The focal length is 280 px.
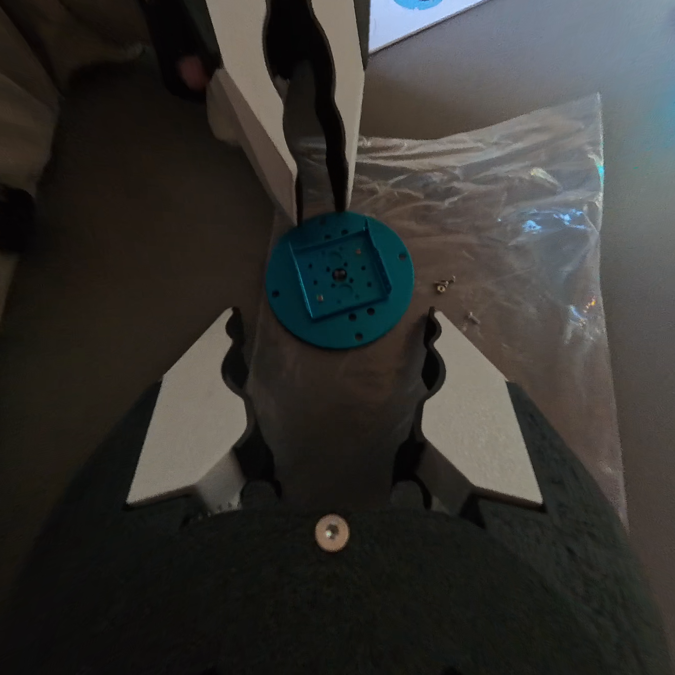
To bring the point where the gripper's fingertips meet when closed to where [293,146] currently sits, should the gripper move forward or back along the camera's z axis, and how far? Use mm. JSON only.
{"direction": "forward", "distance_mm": 29}

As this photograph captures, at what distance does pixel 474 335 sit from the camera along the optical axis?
14.8 centimetres

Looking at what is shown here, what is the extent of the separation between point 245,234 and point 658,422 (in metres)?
0.233

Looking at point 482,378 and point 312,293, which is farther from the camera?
point 312,293

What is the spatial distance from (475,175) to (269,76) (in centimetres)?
12.2

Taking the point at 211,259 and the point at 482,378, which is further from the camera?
the point at 211,259

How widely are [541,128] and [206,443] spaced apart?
0.762ft

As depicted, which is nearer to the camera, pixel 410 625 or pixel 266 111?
pixel 410 625

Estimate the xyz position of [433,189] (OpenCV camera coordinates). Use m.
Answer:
(0.057, -0.089, 0.169)

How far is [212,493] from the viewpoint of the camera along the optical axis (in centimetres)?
6.3

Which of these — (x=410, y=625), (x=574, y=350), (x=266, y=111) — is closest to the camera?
(x=410, y=625)

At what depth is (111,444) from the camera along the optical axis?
69 millimetres

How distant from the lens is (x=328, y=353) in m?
0.149

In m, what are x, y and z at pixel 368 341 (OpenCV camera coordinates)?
(0.016, 0.002, 0.146)

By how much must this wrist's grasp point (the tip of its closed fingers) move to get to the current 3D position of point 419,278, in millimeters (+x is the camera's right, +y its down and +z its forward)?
(46, -18, 5)

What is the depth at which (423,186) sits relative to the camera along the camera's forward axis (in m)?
0.170

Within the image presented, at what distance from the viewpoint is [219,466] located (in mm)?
64

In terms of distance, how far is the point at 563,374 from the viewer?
0.463 ft

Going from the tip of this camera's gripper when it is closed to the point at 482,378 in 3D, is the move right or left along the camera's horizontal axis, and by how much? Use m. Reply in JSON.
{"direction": "right", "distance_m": 0.046}

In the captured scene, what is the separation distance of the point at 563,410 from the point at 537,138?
0.152m

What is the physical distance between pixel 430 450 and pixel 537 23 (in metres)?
0.302

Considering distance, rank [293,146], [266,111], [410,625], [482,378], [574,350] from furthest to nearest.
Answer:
1. [293,146]
2. [574,350]
3. [266,111]
4. [482,378]
5. [410,625]

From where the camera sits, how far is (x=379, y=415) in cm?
14.0

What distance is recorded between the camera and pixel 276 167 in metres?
0.130

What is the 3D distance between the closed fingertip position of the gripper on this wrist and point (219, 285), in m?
0.068

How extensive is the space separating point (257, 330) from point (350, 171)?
0.098 m

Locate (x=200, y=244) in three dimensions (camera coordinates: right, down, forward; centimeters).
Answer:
(-8.1, -5.5, 16.7)
